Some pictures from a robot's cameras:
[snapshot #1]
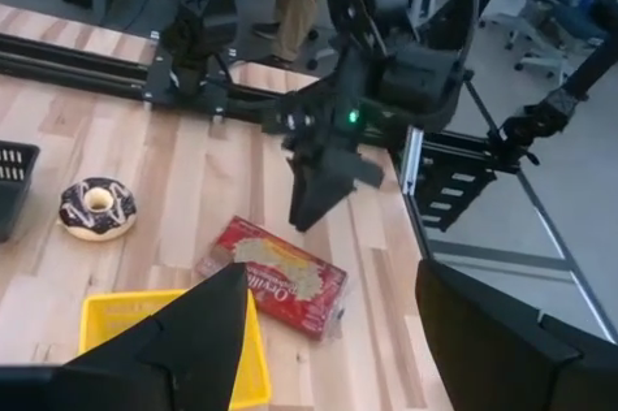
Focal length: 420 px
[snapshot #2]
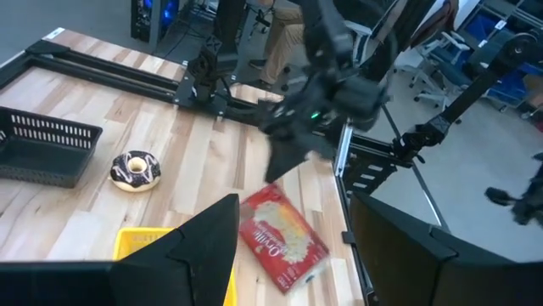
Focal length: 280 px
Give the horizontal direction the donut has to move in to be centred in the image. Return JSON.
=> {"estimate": "right"}
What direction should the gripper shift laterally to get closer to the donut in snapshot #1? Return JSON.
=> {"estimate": "left"}
